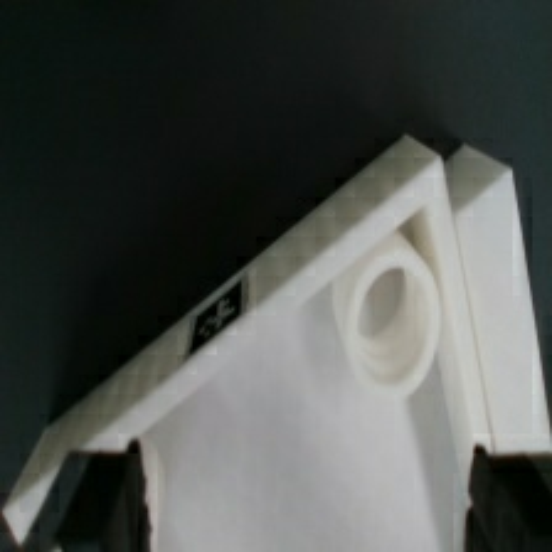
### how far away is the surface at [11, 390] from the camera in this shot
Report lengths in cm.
16.1 cm

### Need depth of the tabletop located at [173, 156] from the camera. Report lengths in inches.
5.9 in

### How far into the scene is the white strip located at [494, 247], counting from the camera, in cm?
13.7 cm

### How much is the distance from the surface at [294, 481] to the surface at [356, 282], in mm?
69 mm

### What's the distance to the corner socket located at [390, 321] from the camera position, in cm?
16.1 cm

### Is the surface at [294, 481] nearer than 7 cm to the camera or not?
No

